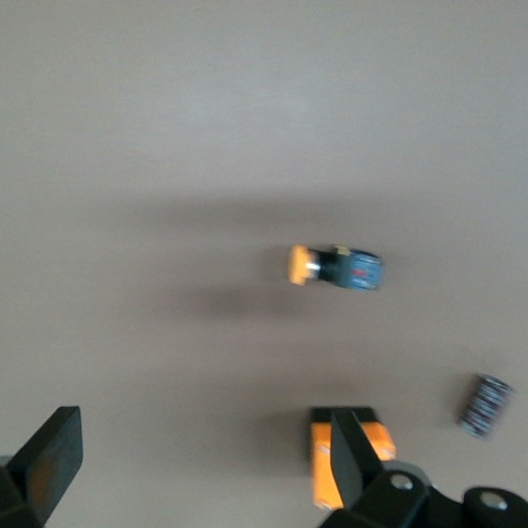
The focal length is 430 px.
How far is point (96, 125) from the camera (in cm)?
40.1
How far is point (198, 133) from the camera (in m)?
0.399
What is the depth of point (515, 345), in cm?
44.0
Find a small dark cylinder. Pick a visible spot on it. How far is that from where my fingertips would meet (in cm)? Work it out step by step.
Where the fingertips would meet: at (210, 420), depth ≈ 16.4 cm
Small dark cylinder: at (485, 406), depth ≈ 45.0 cm
Ahead = object depth - fingertip depth = 45.0 - 16.4 = 28.6 cm
Right of the fingertips ≈ 27.5 cm
Down from the fingertips ≈ 9.1 cm
Total distance = √(ahead² + right² + down²) = √(28.6² + 27.5² + 9.1²) = 40.7 cm
